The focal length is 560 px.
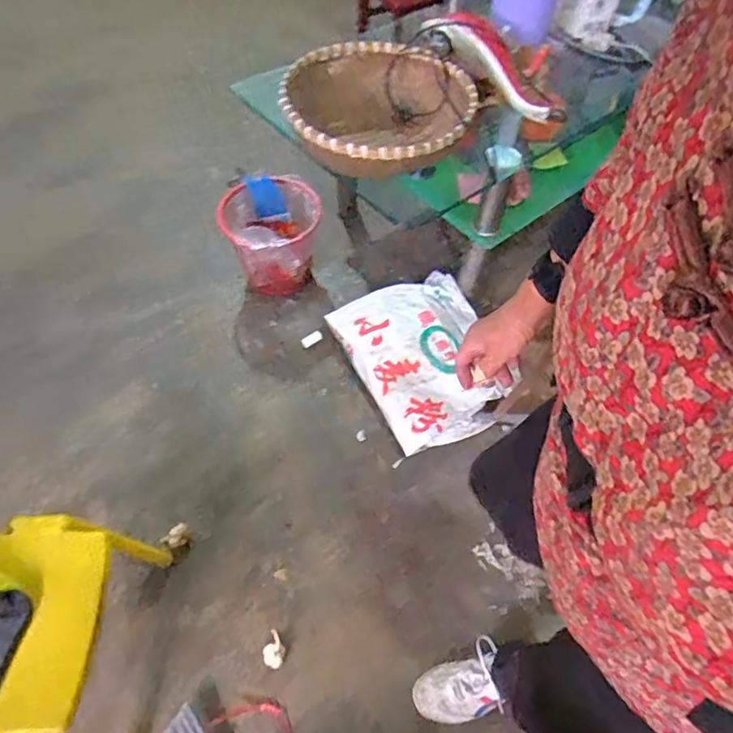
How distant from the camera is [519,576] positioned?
1.102 m

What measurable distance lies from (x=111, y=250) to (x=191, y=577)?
991 millimetres

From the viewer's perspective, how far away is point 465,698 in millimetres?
944

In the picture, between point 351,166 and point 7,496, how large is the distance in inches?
41.34

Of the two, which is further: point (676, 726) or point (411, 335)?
point (411, 335)

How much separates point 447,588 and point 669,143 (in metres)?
1.020

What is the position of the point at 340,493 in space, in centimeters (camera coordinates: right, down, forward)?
(-5.5, 27.4, 121.8)

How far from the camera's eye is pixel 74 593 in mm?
834

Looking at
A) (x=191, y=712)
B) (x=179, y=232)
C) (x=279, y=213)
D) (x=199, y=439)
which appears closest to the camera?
(x=191, y=712)

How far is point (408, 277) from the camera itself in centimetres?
158.5

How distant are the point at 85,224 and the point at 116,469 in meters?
0.759

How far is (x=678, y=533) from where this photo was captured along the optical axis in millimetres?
210

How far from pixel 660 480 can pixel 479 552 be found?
967 mm

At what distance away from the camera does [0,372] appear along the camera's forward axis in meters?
1.556

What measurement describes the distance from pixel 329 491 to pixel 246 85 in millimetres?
879

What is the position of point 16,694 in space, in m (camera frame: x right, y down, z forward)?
(-0.465, 0.436, 0.749)

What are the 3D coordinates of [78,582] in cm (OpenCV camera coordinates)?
(-43.0, 32.2, 84.1)

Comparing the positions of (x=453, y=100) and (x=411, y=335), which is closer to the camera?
(x=453, y=100)

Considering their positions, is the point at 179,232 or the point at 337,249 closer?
the point at 337,249

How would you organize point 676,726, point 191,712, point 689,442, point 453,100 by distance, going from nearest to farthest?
point 689,442
point 676,726
point 191,712
point 453,100

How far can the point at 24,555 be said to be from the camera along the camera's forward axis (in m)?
0.844

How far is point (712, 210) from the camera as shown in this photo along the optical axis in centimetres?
19.9

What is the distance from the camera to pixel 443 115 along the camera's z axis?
1169 mm
